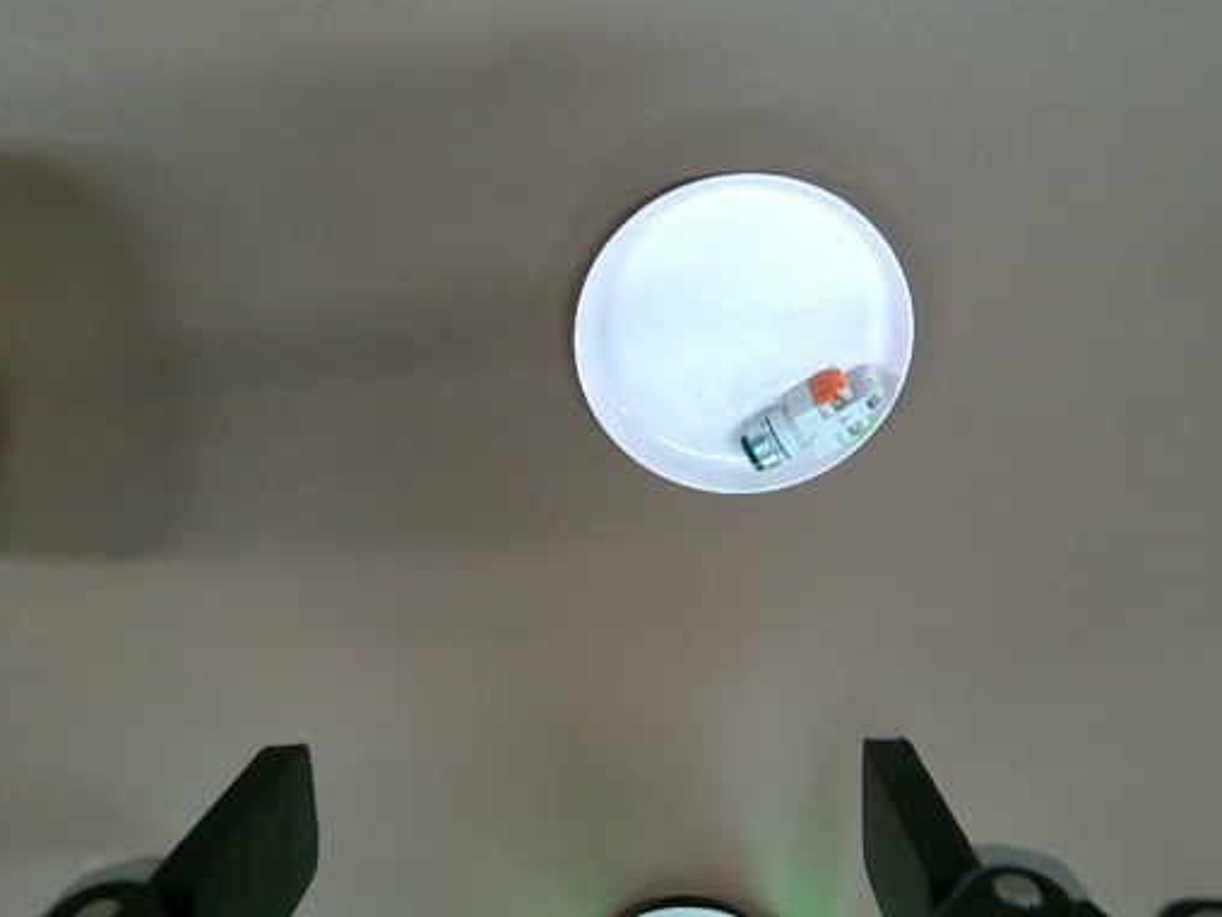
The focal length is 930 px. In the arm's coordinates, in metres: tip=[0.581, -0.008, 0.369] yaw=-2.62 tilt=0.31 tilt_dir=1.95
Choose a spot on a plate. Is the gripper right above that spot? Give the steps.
Plate: at (749, 282)
Where the gripper would land: (650, 250)
Error right in the picture ≈ 0.054 m
Error up in the picture ≈ -0.019 m
Picture right, in the arm's axes = (cos(yaw), sin(yaw)) = (cos(-2.62), sin(-2.62)) = (-0.867, -0.498)
Picture up, in the arm's axes = (-sin(yaw), cos(yaw)) = (0.498, -0.867)
Move = error right · picture right + error up · picture up = 0.054 · (-0.867, -0.498) + (-0.019) · (0.498, -0.867) = (-0.056, -0.010) m
New position = tip + move = (0.581, -0.008) + (-0.056, -0.010) = (0.525, -0.018) m
Distance to move = √((-0.056)² + (-0.010)²) = 0.057 m
Lined up (within 0.02 m)? 0.057 ≥ 0.02, so no
